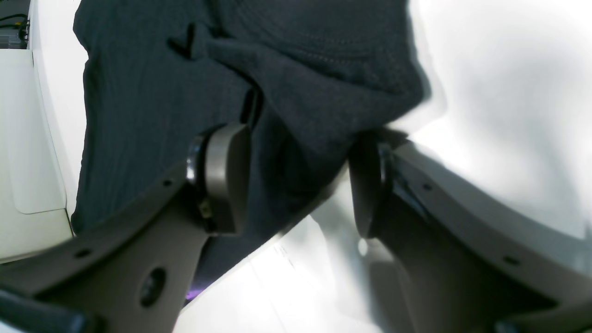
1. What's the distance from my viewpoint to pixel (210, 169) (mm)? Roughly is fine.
82 mm
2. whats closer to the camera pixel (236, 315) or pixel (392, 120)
pixel (392, 120)
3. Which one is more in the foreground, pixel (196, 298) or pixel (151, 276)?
pixel (151, 276)
